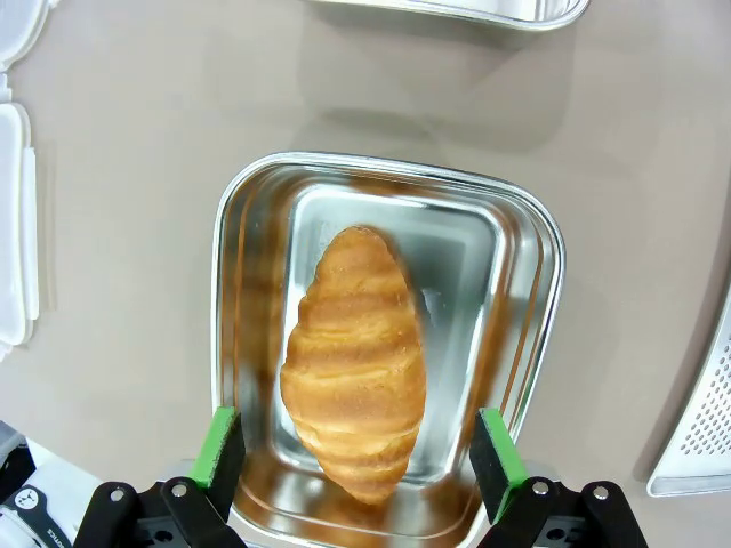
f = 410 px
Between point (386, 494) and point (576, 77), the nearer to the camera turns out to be point (576, 77).
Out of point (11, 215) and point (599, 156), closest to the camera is point (599, 156).
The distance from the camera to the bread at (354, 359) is 16.8 cm.
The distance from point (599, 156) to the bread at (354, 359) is 14.6 cm.
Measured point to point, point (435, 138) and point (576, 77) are 7.5 cm apart.
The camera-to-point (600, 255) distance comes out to 18.1 cm.
